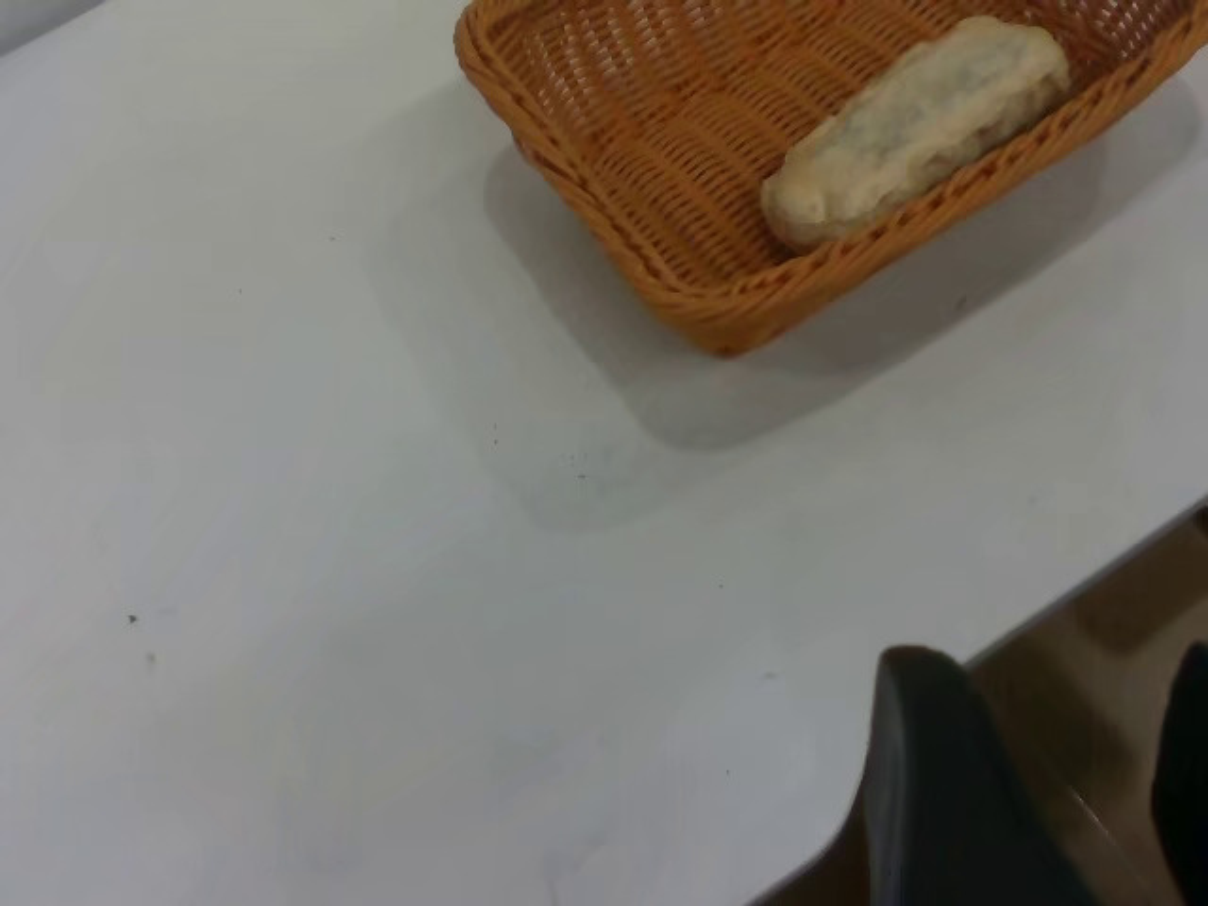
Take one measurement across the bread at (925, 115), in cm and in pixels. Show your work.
Physical size ≈ 14.4 cm
Edges: (766, 219), (1050, 36)
Size in the image = √((1050 - 766)² + (219 - 36)²) = 338 px
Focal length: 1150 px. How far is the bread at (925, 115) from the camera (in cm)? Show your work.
Distance from the camera = focal length · physical size / size in the image = 1150 · 14.4 / 338 = 49.0 cm
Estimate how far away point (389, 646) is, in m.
0.459
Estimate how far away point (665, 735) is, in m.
0.427
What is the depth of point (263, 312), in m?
0.547
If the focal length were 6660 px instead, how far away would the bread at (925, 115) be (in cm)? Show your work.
Distance from the camera = focal length · physical size / size in the image = 6660 · 14.4 / 338 = 283.7 cm
